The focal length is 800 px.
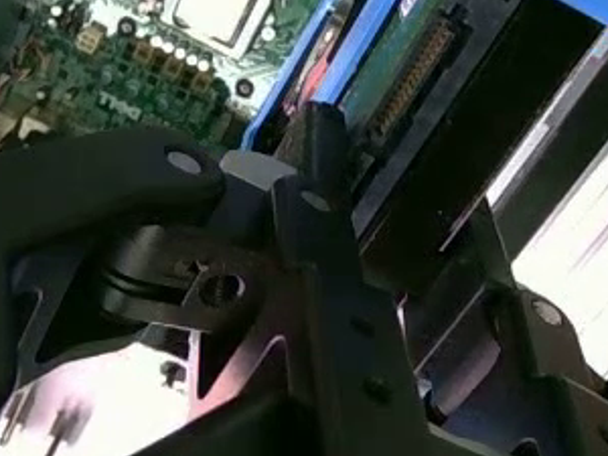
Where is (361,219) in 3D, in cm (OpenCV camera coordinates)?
(1.0, -0.1, 13.9)

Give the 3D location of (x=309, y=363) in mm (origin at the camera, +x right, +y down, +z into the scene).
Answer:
(1, 14, 84)

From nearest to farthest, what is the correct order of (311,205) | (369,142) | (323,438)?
(323,438)
(311,205)
(369,142)

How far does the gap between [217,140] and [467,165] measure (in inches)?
14.40

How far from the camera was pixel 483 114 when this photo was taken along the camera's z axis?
0.130m

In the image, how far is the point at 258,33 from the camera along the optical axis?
1.487 feet

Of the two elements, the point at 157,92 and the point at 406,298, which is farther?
the point at 157,92

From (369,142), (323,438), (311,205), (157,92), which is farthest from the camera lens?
(157,92)

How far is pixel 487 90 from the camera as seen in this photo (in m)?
0.128

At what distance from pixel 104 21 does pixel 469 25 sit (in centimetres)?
36.9

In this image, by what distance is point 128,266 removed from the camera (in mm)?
104

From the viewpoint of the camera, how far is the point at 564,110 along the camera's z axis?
30.8 centimetres

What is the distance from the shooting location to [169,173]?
10.7 centimetres

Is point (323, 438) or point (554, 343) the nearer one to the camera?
point (323, 438)

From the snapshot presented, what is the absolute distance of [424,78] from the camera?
13.1cm

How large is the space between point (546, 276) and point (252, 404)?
1.619 ft

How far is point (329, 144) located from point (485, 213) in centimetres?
3.4

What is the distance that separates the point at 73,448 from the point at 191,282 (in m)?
0.571

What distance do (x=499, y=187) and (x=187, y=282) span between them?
0.242 m

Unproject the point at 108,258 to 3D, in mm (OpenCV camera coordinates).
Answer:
(-25, 4, 103)

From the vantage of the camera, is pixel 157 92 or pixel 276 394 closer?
pixel 276 394

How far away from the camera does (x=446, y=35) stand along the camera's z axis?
0.128 m

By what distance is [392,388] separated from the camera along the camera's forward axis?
8.5 cm
